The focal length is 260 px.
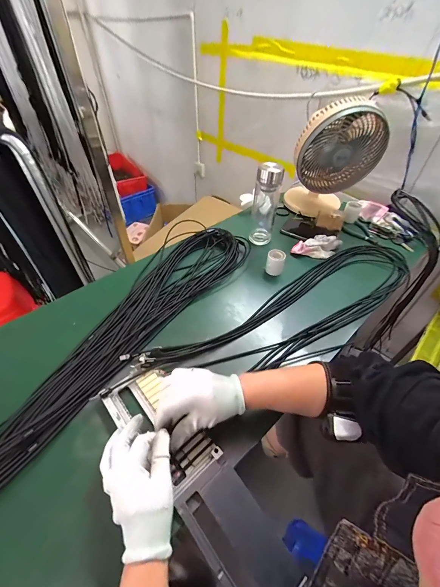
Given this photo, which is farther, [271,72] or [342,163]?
[271,72]

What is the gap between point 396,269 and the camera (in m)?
0.67

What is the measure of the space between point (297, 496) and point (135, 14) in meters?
2.33

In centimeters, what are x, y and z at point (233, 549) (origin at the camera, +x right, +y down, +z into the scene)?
(1.7, 33.2, 33.8)

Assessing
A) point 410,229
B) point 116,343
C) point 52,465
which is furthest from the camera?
point 410,229

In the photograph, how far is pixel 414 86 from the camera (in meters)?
0.83

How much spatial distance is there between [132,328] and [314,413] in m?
0.36

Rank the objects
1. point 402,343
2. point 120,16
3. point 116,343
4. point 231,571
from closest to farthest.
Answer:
point 231,571 → point 116,343 → point 402,343 → point 120,16

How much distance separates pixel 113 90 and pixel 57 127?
1.25 metres

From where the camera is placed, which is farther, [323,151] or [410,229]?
[410,229]

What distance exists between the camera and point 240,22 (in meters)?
1.03

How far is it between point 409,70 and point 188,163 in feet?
4.46

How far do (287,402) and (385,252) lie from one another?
0.56 metres

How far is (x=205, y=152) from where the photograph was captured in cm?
161.6

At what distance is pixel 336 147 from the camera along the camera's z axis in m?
0.67

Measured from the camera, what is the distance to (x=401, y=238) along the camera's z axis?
0.77 m

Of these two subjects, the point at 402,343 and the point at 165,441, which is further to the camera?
the point at 402,343

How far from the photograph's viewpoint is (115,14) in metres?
1.48

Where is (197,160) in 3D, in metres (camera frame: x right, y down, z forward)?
(-0.144, -0.848, 1.668)

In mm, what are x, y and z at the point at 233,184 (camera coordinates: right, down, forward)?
(90, -748, 1794)

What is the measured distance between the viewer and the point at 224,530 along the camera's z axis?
34.4 centimetres

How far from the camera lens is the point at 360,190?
1033mm

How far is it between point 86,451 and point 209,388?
8.86 inches
